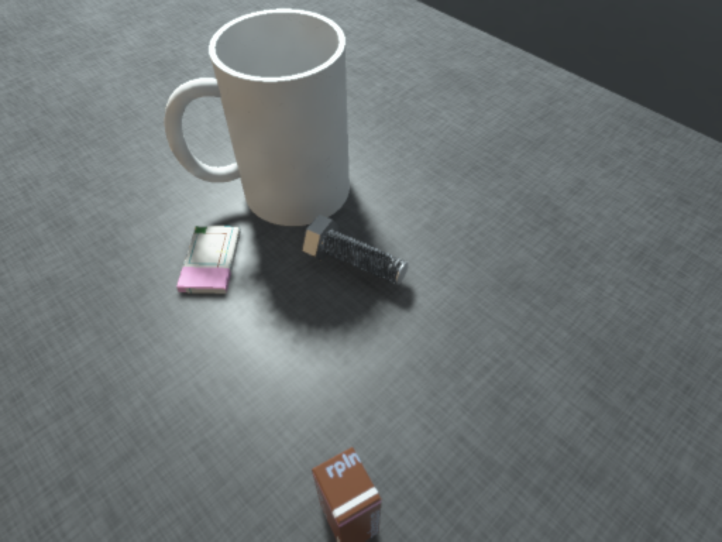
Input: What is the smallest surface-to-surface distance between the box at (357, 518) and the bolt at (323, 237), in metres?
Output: 0.12
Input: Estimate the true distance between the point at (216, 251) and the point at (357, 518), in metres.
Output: 0.20
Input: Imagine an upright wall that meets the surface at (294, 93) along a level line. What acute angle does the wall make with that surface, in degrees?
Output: 0
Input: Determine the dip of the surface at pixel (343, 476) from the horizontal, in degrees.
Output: 0
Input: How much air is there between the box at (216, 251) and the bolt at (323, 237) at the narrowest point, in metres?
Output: 0.05
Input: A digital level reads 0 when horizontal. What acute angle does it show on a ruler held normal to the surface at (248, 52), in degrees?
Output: 0
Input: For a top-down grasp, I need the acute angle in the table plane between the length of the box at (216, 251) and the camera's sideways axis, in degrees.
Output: 88
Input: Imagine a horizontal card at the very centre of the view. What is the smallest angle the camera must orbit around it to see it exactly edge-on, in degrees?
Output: 52
